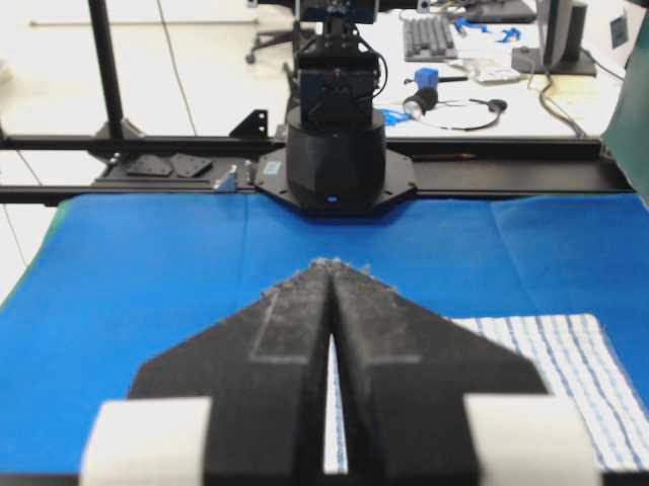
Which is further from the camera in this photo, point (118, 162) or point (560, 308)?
point (118, 162)

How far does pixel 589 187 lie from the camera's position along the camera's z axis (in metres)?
0.88

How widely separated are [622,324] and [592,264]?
106 mm

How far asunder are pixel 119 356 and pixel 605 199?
625mm

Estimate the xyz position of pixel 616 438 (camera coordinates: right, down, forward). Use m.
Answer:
(0.221, 0.140, 0.493)

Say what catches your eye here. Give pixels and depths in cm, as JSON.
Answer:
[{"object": "towel", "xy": [568, 374], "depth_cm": 55.6}]

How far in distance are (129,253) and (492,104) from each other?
2.640 feet

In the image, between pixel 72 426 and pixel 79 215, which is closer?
pixel 72 426

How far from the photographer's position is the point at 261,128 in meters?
1.01

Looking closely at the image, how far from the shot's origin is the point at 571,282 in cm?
67.9

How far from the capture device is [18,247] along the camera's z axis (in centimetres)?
73.8

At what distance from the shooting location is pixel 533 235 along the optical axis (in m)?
0.76

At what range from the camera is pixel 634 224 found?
2.586ft

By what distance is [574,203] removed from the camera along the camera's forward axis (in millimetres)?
835

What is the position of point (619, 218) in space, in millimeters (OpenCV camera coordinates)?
(363, -42, 801)

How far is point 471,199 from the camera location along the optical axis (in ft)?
2.79

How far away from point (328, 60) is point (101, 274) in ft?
1.11

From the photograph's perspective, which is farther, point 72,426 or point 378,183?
point 378,183
